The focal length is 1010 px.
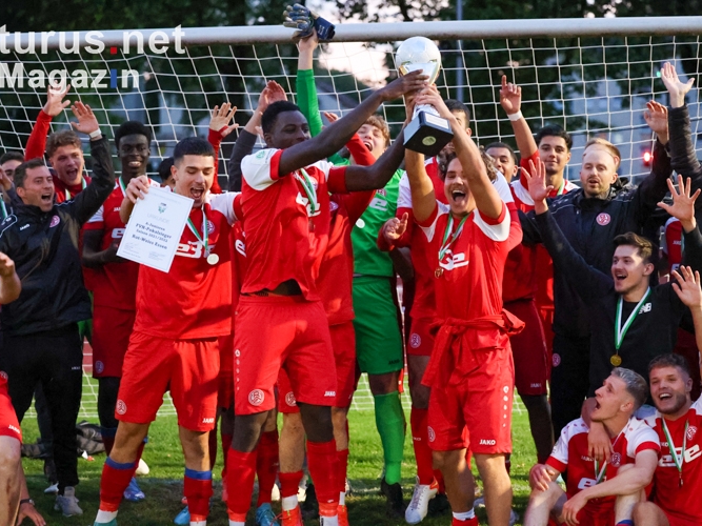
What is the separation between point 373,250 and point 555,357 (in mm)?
1365

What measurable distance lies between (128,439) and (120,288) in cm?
132

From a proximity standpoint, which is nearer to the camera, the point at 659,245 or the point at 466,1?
the point at 659,245

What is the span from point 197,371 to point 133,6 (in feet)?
39.5

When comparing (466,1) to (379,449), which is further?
(466,1)

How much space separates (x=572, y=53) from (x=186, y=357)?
10406 mm

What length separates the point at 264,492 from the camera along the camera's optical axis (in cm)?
625

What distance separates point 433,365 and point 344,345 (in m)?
0.72

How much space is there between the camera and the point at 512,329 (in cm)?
557

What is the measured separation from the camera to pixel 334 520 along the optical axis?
17.6 feet

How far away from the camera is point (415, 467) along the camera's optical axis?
7.75 metres

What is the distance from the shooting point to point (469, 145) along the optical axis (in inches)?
201

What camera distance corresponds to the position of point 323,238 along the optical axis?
5763 millimetres

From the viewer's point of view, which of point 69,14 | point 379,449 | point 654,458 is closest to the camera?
point 654,458

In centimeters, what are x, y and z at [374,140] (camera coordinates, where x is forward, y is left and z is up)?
(676, -16, 82)

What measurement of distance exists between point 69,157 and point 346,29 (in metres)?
2.18

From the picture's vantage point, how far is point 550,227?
6.00 meters

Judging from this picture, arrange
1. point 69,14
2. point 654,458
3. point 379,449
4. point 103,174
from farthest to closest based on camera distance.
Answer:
1. point 69,14
2. point 379,449
3. point 103,174
4. point 654,458

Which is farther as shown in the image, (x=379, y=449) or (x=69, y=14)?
(x=69, y=14)

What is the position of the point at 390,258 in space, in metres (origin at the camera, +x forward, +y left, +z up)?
(6.62, -0.26, 0.03)

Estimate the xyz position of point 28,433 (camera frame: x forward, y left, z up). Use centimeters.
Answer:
(918, 292, -155)

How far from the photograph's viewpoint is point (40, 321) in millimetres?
6530

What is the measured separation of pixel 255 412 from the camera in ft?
17.5
